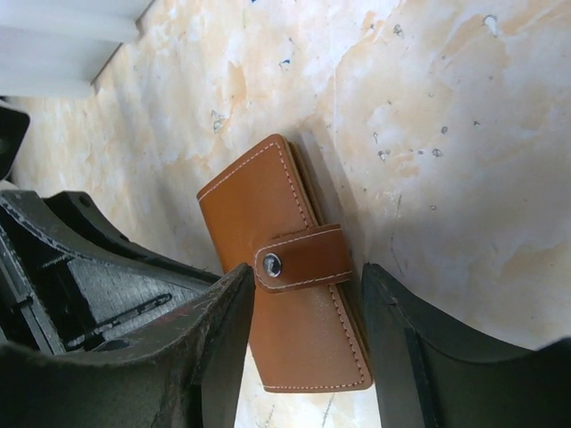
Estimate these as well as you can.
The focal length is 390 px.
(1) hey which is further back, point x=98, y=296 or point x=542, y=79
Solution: point x=98, y=296
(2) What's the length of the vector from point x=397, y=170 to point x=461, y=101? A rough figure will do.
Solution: 3 cm
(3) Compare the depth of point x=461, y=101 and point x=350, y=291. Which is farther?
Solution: point x=350, y=291
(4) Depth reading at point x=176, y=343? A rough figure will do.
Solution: 8 cm
